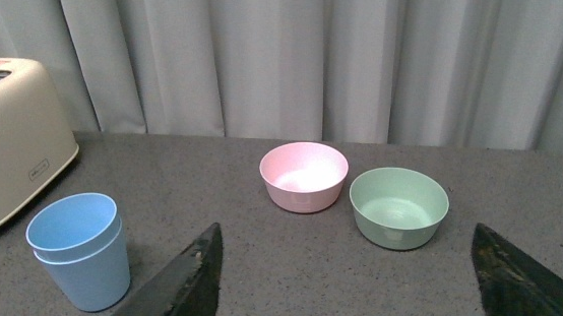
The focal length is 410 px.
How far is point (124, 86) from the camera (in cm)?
67.8
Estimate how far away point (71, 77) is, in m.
0.673
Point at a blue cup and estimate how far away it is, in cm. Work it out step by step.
Location: (85, 224)
Endpoints: (60, 200), (112, 304)
Apparent span = √((112 - 60)² + (304 - 200)²) = 116 px
Actual span ≈ 11.8 cm
Distance = focal length × actual span / apparent span = 410 × 11.8 / 116 = 41.7 cm
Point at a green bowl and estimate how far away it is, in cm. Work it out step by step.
Location: (399, 203)
Endpoints: (354, 208), (447, 208)
Apparent span = 447 - 354 = 93 px
Actual span ≈ 11.5 cm
Distance = focal length × actual span / apparent span = 410 × 11.5 / 93 = 50.7 cm
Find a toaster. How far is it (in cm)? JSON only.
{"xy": [28, 145], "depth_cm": 53.7}
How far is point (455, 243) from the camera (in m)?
0.490
